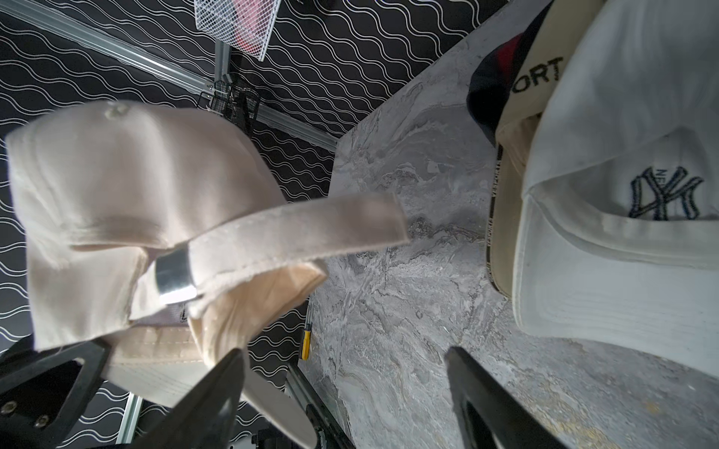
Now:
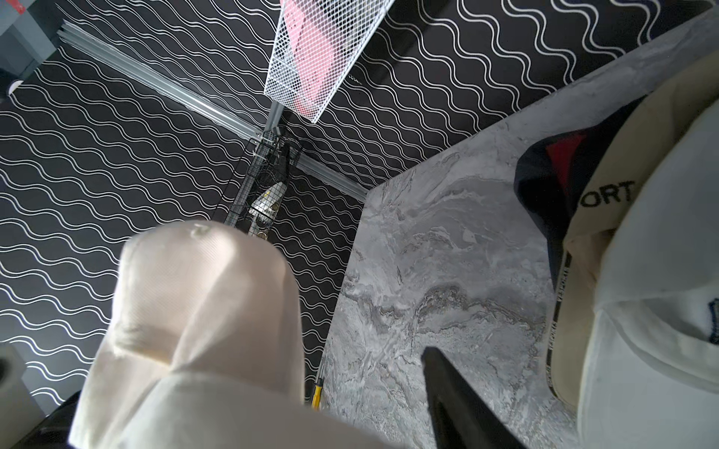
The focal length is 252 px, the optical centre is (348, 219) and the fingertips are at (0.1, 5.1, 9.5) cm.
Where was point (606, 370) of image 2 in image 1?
[536, 255]
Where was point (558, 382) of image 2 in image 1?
[497, 276]
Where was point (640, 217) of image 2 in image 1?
[564, 92]
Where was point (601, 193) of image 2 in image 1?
[530, 75]
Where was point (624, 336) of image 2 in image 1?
[550, 219]
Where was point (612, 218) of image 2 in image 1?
[540, 100]
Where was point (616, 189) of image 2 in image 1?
[545, 69]
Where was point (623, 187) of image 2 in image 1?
[552, 65]
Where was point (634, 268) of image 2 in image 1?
[556, 146]
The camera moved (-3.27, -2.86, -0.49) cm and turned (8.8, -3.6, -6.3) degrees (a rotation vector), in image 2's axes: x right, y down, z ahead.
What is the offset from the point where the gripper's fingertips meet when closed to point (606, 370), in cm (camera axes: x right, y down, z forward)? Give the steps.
Match in image 1: (536, 255)
Lens distortion: small, but non-square pixels can throw off triangulation
Depth ≈ 16.1 cm
Right of the camera ≈ 16.6 cm
Down from the camera ≈ 9.0 cm
Offset = (right, down, depth) − fingertips = (16.6, 9.0, 16.1) − (0.1, 5.1, 9.5) = (16.5, 3.9, 6.6) cm
Between the fingers? no
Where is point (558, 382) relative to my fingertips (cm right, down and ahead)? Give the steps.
Match in image 1: (497, 276)
Lens distortion: small, but non-square pixels can throw off triangulation
Depth ≈ 18.4 cm
Right of the camera ≈ 15.4 cm
Down from the camera ≈ 11.2 cm
Offset = (right, down, depth) − fingertips = (15.4, 11.2, 18.4) − (0.1, 5.1, 9.5) = (15.3, 6.1, 8.9) cm
Between the fingers? no
